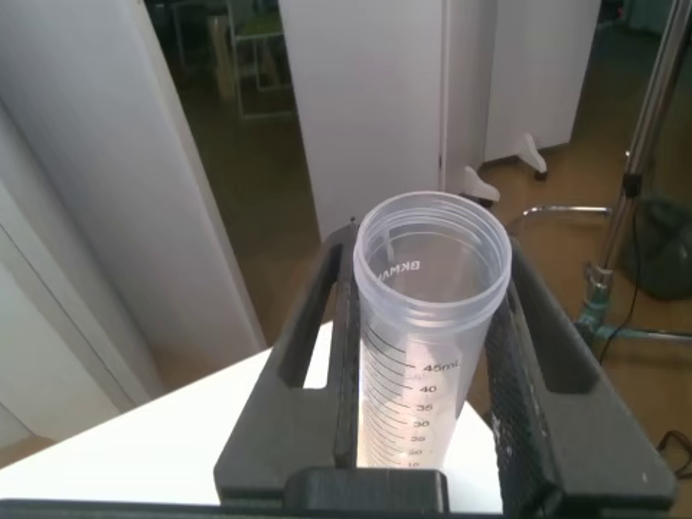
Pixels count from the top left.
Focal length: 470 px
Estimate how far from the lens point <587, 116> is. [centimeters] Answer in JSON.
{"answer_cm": 199}
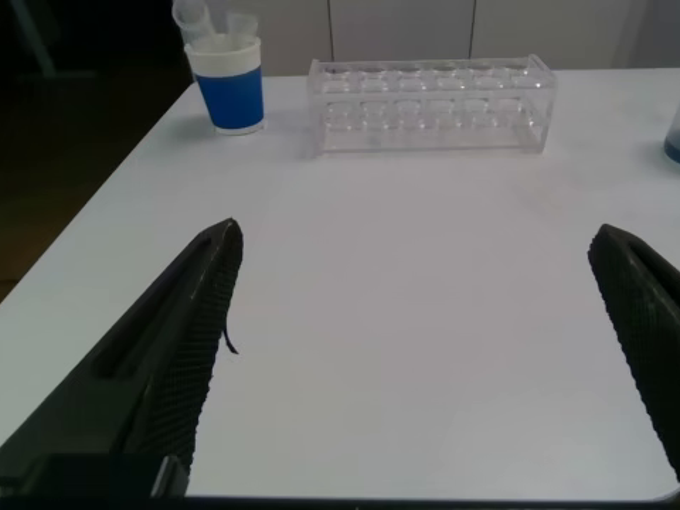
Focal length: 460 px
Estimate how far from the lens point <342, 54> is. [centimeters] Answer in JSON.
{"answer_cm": 135}
